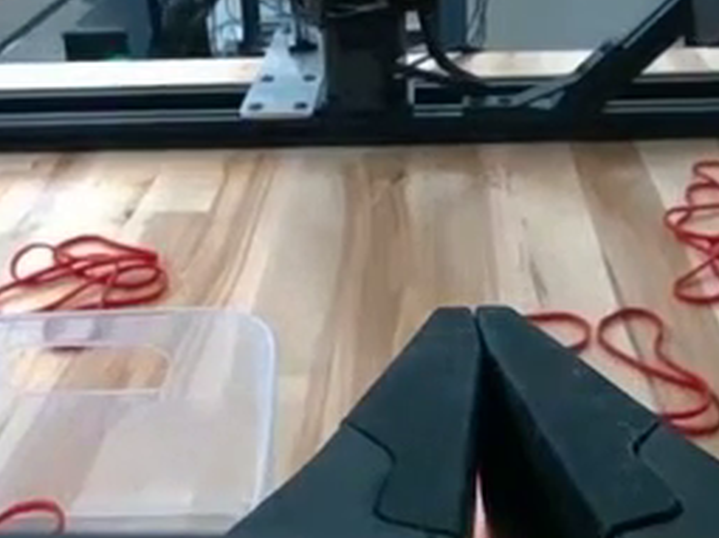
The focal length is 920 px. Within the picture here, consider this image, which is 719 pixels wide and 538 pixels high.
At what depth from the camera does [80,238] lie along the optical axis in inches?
20.46

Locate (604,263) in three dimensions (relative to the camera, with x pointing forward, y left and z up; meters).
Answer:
(0.462, -0.125, 0.003)

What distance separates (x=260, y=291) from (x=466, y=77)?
0.243 metres

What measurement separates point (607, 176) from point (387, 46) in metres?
0.162

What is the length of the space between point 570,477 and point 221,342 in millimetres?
369

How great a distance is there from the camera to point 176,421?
383 mm

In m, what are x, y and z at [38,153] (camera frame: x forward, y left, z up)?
(0.623, 0.217, 0.079)

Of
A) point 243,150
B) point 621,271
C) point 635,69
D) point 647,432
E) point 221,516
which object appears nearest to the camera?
point 647,432

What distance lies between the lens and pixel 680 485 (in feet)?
0.211

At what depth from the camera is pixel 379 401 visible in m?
0.079

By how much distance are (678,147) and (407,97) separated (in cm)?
18.0

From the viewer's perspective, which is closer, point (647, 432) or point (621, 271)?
point (647, 432)

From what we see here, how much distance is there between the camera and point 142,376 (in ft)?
1.348

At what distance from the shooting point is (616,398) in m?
0.080

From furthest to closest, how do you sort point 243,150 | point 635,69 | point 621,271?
point 243,150
point 635,69
point 621,271

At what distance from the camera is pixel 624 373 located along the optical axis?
1.278 ft

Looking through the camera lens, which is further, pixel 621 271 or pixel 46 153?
pixel 46 153

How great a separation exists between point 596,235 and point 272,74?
290mm

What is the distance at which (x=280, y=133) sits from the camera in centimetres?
60.8

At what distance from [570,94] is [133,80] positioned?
1.080 ft

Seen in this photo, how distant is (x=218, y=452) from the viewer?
367 millimetres

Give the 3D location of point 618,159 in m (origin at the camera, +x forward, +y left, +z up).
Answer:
(0.562, -0.163, 0.069)
